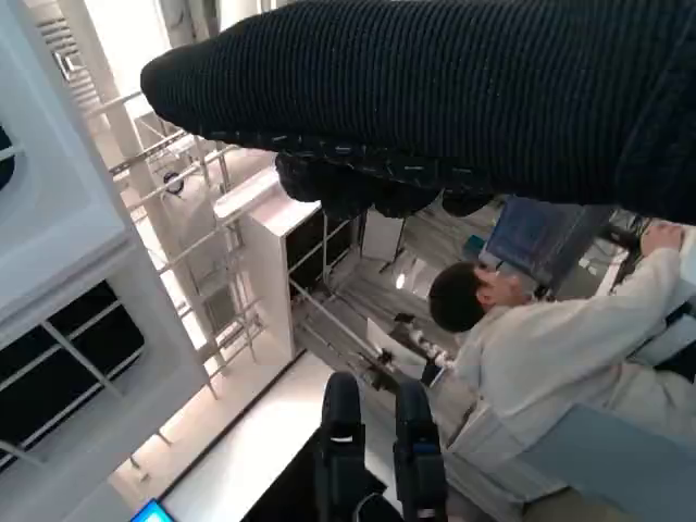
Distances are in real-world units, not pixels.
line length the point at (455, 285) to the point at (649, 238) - 0.55m.
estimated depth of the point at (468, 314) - 1.28m.
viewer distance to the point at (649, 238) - 1.22m.
